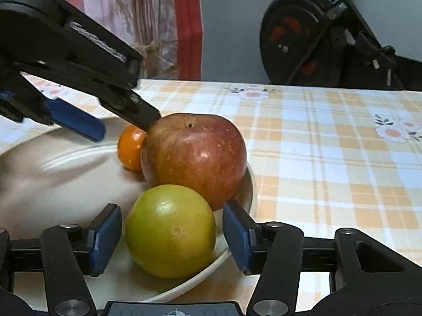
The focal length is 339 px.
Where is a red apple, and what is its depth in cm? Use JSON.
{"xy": [194, 157], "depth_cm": 18.0}
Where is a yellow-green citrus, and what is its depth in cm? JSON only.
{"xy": [170, 230], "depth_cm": 14.7}
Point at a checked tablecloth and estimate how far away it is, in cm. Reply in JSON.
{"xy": [369, 177], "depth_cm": 23.0}
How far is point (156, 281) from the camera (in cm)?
16.0
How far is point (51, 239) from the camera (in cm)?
8.6
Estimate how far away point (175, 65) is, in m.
1.034
